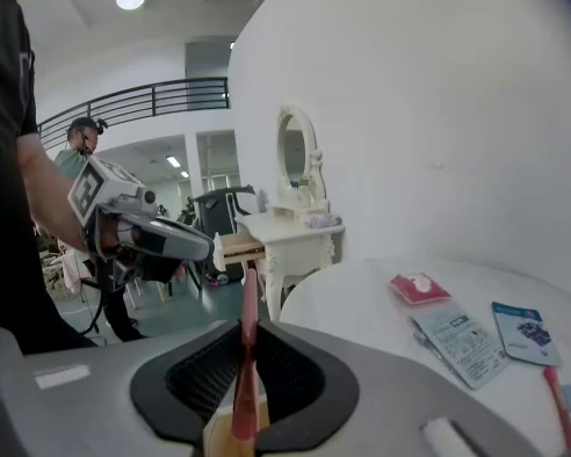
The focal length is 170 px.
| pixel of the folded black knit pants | folded black knit pants not found |
| farther item, the spot at pixel <273, 222> vs the spot at pixel <159, 129> | the spot at pixel <159, 129> |
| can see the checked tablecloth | no |
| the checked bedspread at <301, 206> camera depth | not in frame |
